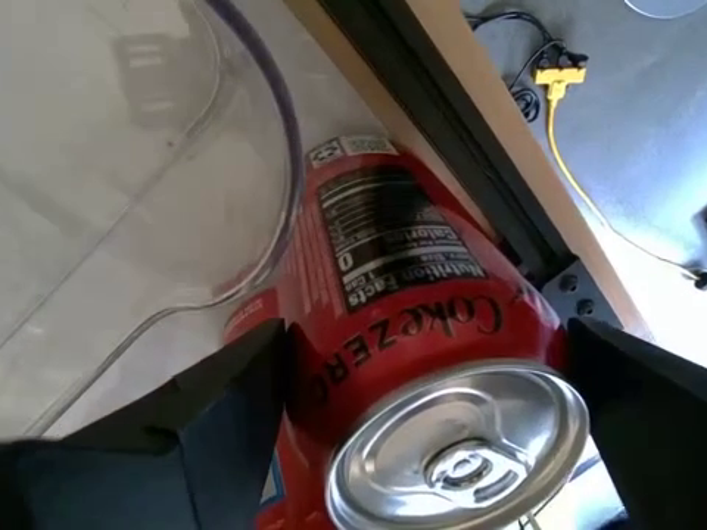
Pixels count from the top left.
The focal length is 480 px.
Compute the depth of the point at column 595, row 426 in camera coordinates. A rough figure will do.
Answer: The depth is 9 cm.
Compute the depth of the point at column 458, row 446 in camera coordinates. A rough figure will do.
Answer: The depth is 9 cm.
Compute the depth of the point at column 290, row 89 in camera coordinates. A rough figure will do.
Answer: The depth is 17 cm.
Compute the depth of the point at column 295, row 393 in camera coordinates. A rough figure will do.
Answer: The depth is 10 cm.
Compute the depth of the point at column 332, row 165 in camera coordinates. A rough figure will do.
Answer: The depth is 15 cm.
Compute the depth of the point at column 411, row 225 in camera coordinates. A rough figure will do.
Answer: The depth is 11 cm.
